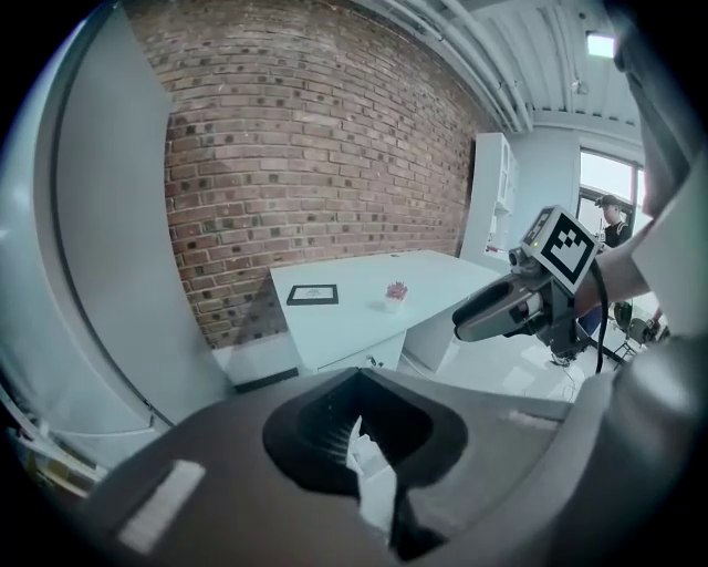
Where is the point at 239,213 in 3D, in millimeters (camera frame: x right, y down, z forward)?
(-474, -288, 572)

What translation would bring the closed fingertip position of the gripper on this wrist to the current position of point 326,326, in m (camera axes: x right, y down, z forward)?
(-0.076, 0.050, 0.281)

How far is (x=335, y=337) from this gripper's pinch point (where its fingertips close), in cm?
26.1

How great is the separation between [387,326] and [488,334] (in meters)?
0.26

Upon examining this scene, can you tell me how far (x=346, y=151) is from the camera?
2.259 ft

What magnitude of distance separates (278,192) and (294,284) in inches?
16.02

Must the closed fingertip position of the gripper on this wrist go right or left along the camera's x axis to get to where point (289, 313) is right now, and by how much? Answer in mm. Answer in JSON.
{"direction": "left", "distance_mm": 183}

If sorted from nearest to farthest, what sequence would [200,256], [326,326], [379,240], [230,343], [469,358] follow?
[326,326] → [200,256] → [230,343] → [379,240] → [469,358]

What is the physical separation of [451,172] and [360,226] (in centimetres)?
103.3

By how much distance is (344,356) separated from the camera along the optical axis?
1.071ft

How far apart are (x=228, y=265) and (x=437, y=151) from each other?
1.52 meters

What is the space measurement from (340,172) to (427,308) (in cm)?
72.5

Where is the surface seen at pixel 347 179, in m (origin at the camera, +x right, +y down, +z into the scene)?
(-0.037, -0.521, 0.757)

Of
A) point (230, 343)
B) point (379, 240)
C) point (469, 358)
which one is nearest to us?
point (230, 343)

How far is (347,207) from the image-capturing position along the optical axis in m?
0.82

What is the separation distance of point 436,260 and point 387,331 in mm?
820

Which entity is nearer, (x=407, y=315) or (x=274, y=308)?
(x=407, y=315)

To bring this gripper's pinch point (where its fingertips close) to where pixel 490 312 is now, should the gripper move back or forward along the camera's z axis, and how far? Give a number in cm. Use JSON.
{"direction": "forward", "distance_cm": 4.4}

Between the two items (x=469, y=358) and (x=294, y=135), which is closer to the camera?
(x=294, y=135)

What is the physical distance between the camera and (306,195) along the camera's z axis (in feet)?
2.27

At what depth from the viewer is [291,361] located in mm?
922

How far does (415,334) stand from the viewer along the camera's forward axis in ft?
3.80

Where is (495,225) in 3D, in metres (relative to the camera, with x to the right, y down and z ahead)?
(1.454, -0.606, 1.381)

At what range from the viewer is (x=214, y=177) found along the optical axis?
1.512 ft

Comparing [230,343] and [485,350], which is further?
[485,350]

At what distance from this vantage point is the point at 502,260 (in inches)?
47.19

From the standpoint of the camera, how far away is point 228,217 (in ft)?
1.81
